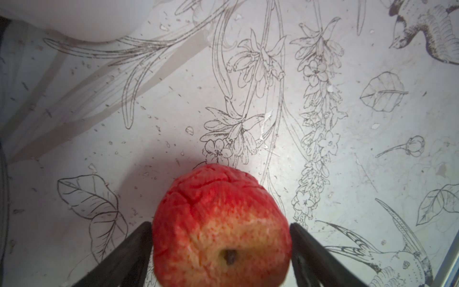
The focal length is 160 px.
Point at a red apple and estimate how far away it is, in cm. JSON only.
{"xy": [222, 240], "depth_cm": 6.5}
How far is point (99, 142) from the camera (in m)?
0.11
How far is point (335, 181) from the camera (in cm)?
14.1
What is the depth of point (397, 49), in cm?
14.2
